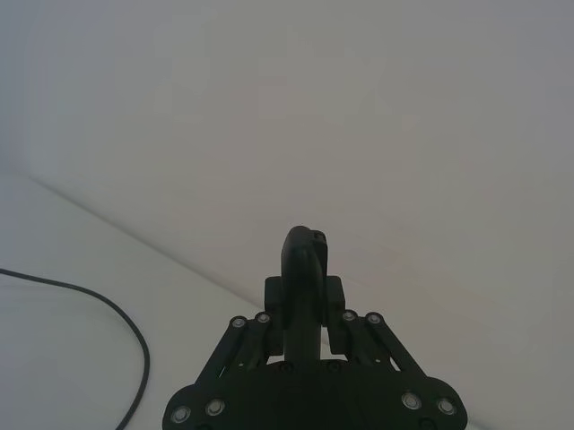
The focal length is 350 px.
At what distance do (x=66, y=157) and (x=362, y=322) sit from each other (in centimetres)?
59.7

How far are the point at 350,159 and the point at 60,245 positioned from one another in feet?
1.31

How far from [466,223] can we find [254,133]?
227 mm

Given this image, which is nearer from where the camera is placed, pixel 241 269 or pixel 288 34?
pixel 288 34

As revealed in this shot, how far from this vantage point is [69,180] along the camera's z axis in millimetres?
588

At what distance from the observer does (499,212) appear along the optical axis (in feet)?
0.94

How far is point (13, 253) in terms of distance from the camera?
1.423ft

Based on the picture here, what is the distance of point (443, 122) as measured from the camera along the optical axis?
11.21 inches

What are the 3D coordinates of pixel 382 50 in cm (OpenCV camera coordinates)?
(7.7, -13.5, 28.8)

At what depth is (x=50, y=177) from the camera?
2.011ft

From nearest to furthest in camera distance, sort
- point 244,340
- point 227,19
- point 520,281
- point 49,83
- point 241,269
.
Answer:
point 244,340, point 520,281, point 227,19, point 241,269, point 49,83

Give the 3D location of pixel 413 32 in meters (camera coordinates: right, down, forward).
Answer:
(0.098, -0.143, 0.274)

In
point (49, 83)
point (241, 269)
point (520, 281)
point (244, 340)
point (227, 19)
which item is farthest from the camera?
point (49, 83)

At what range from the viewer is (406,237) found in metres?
0.34

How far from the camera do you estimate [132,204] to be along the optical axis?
52.5 cm

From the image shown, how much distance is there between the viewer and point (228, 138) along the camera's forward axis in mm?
401

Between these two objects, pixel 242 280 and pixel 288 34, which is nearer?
pixel 288 34

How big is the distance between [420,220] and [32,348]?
0.38 m

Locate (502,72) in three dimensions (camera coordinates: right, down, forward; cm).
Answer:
(15.6, -10.4, 25.4)

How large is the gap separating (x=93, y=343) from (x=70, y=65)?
39.2 centimetres

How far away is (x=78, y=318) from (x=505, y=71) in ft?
1.46

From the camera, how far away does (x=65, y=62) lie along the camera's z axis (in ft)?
1.64

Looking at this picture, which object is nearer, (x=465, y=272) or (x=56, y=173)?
(x=465, y=272)
